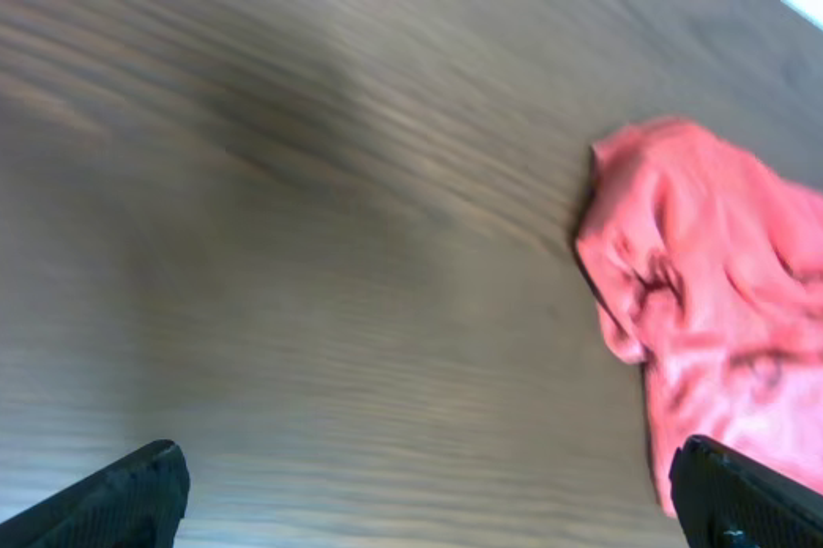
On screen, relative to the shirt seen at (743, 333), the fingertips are lower.
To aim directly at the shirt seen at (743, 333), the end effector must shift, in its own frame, down.
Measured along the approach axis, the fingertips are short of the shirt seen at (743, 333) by 10.1 in.
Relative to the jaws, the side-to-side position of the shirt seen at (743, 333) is 9.2 in to the right.
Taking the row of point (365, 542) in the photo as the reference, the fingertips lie above it.
